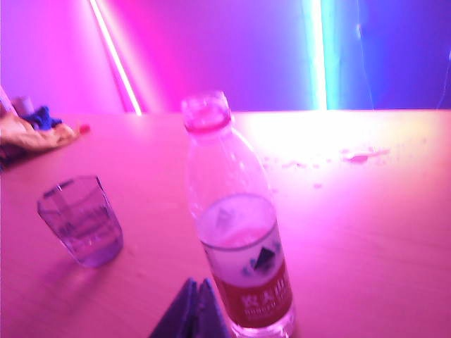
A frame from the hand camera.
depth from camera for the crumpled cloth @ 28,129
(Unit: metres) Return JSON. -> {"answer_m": 0.925}
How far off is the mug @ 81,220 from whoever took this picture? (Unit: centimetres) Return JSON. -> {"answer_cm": 39.8}
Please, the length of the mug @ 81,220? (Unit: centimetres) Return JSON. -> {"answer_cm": 12.3}
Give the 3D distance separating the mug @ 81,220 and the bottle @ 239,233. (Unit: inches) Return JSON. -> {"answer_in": 10.1}
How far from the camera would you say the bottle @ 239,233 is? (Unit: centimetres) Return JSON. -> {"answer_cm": 22.8}
